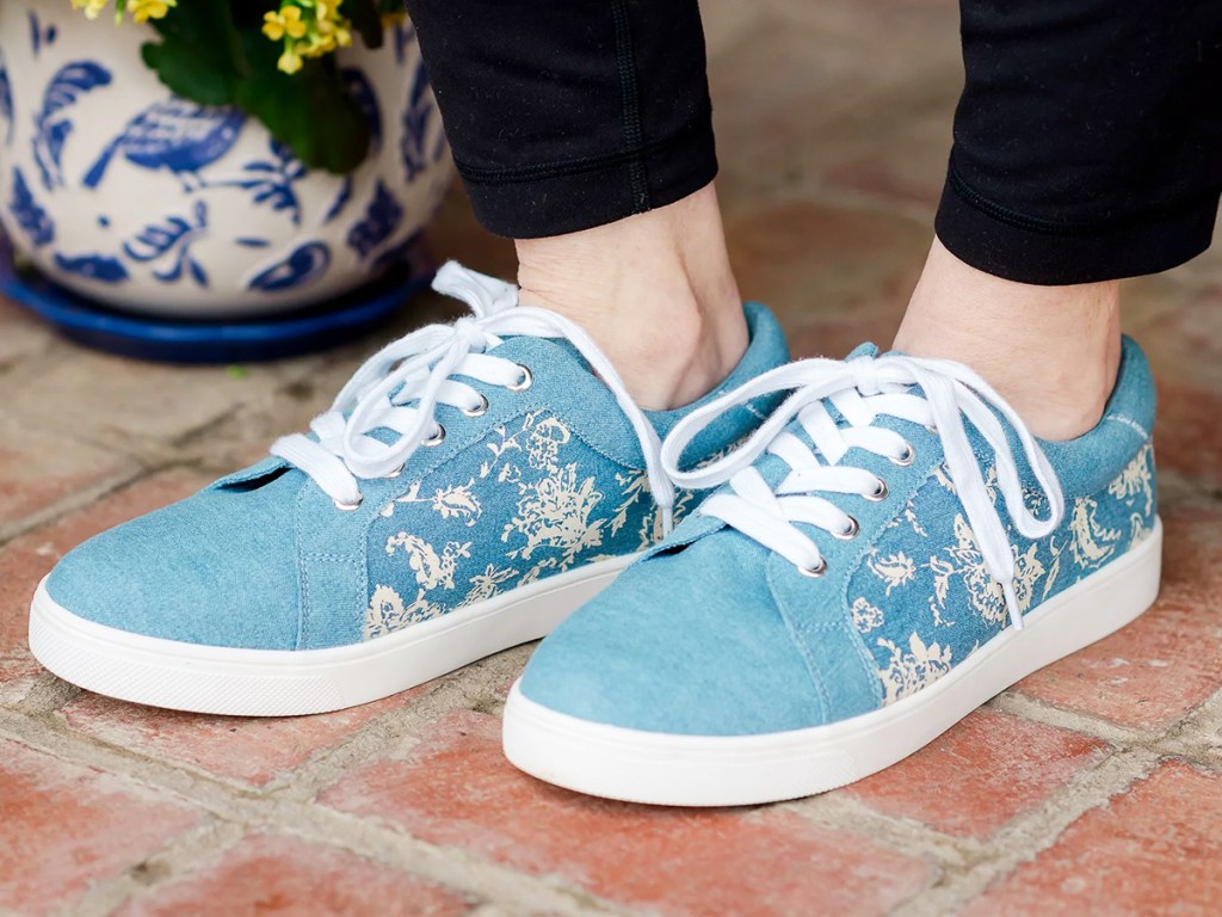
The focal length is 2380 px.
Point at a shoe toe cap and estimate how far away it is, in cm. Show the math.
Location: (677, 656)
Edges: (536, 651), (802, 658)
Span in the image = √((802 − 536)² + (658 − 651)²) = 266 px
Actual span ≈ 7.3 cm
Distance from the camera = focal length × actual span / span in the image = 2380 × 7.3 / 266 = 65.3 cm
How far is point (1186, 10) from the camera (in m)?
0.630
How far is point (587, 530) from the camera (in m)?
0.728
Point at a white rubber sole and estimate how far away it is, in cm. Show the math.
Location: (837, 740)
Edges: (514, 764), (1150, 603)
Span in the image = √((1150 − 514)² + (764 − 603)²) = 656 px
Actual span ≈ 18.1 cm
Distance from the camera = focal length × actual span / span in the image = 2380 × 18.1 / 656 = 65.7 cm
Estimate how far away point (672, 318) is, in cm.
73.2
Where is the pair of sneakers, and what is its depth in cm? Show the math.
Location: (587, 547)
Edges: (39, 590), (1160, 539)
Span in the image = √((1160 − 39)² + (590 − 539)²) = 1122 px
Actual span ≈ 32.6 cm
Distance from the camera = focal length × actual span / span in the image = 2380 × 32.6 / 1122 = 69.2 cm
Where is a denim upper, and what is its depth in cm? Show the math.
Location: (402, 523)
Edges: (79, 615), (787, 352)
Span in the image = √((787 − 79)² + (615 − 352)²) = 755 px
Actual span ≈ 22.4 cm
Distance from the camera = focal length × actual span / span in the image = 2380 × 22.4 / 755 = 70.6 cm
